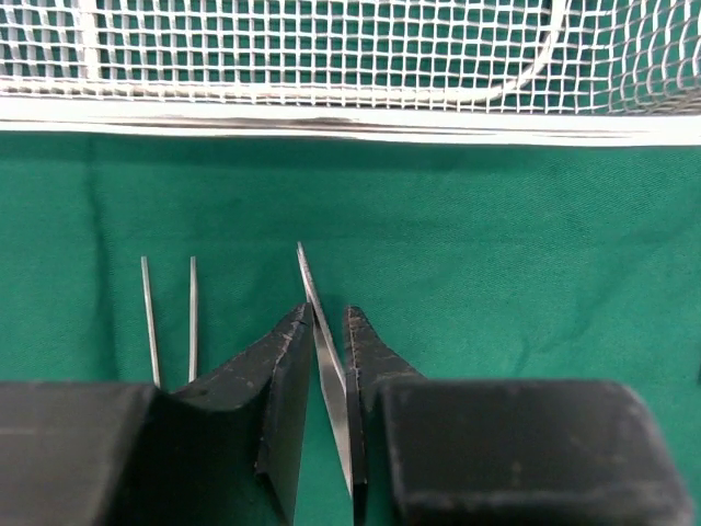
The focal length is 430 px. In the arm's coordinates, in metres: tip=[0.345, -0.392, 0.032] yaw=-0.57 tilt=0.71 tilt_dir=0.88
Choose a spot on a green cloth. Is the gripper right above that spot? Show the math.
Green cloth: at (493, 262)
Spot straight below the gripper: (324, 303)
Error right in the image ≈ 0.064 m
Error up in the image ≈ 0.015 m
Image right, in the arm's axes = (cos(yaw), sin(yaw)) = (cos(-0.57), sin(-0.57)) = (0.842, -0.540)
Image up, in the arm's axes = (-sin(yaw), cos(yaw)) = (0.540, 0.842)
Move = error right · image right + error up · image up = 0.064 · (0.842, -0.540) + 0.015 · (0.540, 0.842) = (0.062, -0.022) m
Target = tip + move = (0.345, -0.392) + (0.062, -0.022) = (0.407, -0.414) m
Distance to move = √(0.062² + (-0.022)²) = 0.066 m
Lined up (within 0.02 m)? 0.066 ≥ 0.02, so no
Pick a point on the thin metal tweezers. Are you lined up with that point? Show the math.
Thin metal tweezers: at (332, 375)
Spot straight below the gripper: (324, 303)
Error right in the image ≈ 0.002 m
Error up in the image ≈ -0.029 m
Image right, in the arm's axes = (cos(yaw), sin(yaw)) = (cos(-0.57), sin(-0.57)) = (0.842, -0.540)
Image up, in the arm's axes = (-sin(yaw), cos(yaw)) = (0.540, 0.842)
Move = error right · image right + error up · image up = 0.002 · (0.842, -0.540) + (-0.029) · (0.540, 0.842) = (-0.014, -0.025) m
Target = tip + move = (0.345, -0.392) + (-0.014, -0.025) = (0.331, -0.417) m
Distance to move = √((-0.014)² + (-0.025)²) = 0.029 m
Lined up (within 0.02 m)? 0.029 ≥ 0.02, so no
